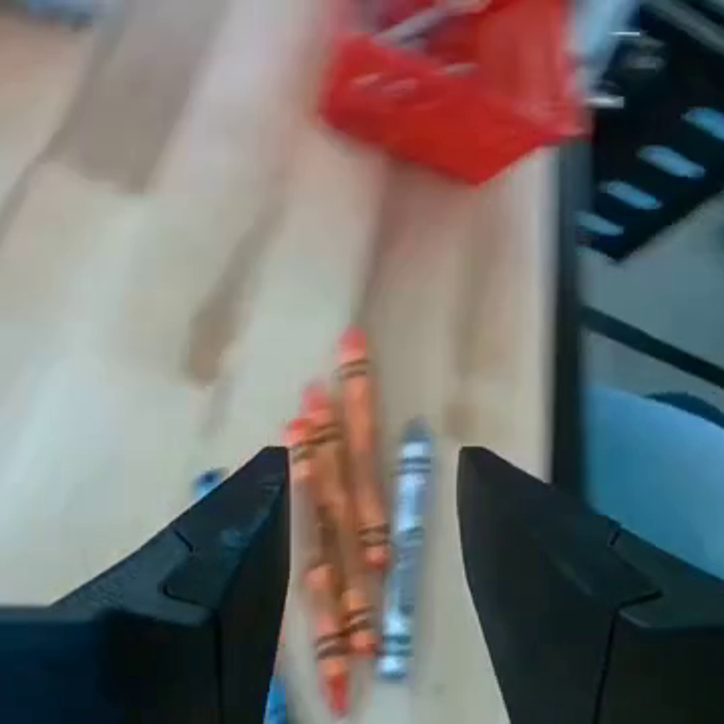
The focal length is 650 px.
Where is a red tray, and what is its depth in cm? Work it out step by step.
Position in the image: (449, 119)
Endpoints: (324, 91), (574, 91)
Size in pixels = 574 - 324 = 250 px
Physical size ≈ 11.0 cm
Depth = focal length × physical size / size in pixels = 650 × 11.0 / 250 = 28.6 cm
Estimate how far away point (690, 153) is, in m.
0.518
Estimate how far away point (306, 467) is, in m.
0.219
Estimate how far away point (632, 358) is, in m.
1.612
